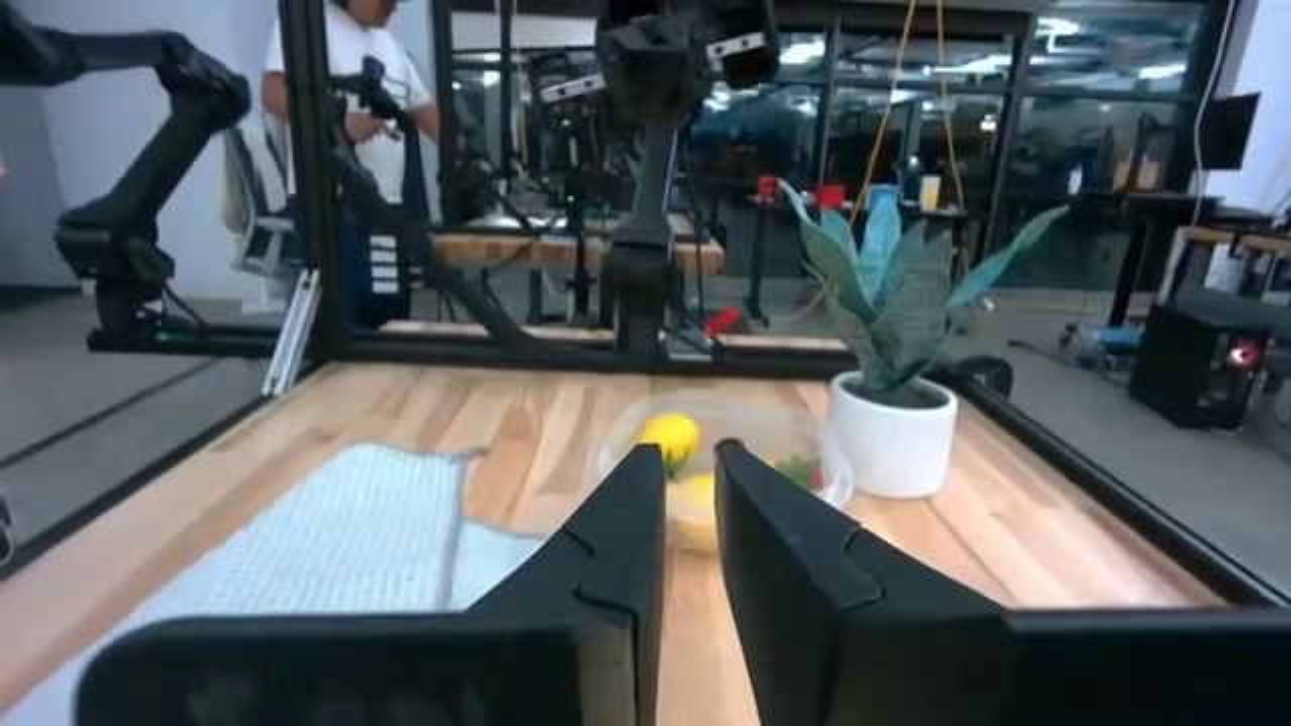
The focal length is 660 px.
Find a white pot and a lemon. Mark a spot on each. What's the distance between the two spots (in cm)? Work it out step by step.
White pot: at (894, 440), depth ≈ 48.9 cm
Lemon: at (678, 446), depth ≈ 49.0 cm
Difference in the image plane ≈ 16.1 cm
Depth difference = 49.0 - 48.9 = 0.1 cm
Total distance = sqrt(difference in the image plane^2 + depth difference^2) = sqrt(16.1^2 + 0.1^2) = 16.1 cm
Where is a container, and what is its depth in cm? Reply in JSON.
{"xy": [781, 432], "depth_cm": 52.7}
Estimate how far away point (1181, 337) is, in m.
2.901
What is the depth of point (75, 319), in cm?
390.0
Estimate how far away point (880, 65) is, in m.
4.126
